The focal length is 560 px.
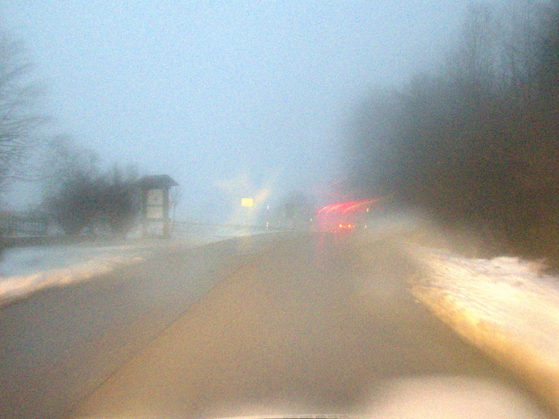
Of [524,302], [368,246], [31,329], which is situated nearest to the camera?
[31,329]

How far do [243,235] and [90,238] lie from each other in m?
21.1

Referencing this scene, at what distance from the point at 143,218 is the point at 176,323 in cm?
1957

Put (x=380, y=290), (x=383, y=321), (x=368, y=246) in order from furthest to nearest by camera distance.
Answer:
(x=368, y=246) > (x=380, y=290) > (x=383, y=321)

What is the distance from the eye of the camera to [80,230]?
24139 millimetres

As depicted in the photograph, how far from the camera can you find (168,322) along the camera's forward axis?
24.6ft

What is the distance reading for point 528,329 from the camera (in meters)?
6.39

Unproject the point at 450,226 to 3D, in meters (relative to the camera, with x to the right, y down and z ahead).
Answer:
(6.09, 0.56, 19.86)

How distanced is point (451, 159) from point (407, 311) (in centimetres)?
1187

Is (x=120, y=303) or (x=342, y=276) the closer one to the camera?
(x=120, y=303)

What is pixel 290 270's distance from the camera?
1403 cm

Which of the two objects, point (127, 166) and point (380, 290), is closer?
point (380, 290)

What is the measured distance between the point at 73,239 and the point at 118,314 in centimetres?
1709

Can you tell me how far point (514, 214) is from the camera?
2141 centimetres

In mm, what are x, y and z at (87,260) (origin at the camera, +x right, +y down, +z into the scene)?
(-5454, 1381, 16208)

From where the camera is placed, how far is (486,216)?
20352 mm

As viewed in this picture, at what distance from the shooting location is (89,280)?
39.7 ft

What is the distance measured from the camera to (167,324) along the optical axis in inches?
293

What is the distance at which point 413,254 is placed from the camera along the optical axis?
1800 centimetres

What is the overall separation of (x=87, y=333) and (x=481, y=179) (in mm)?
15779

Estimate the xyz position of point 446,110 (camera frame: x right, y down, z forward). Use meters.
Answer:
(5.73, -3.24, 19.14)

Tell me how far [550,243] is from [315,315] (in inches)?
303

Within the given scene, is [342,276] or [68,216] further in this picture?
[68,216]
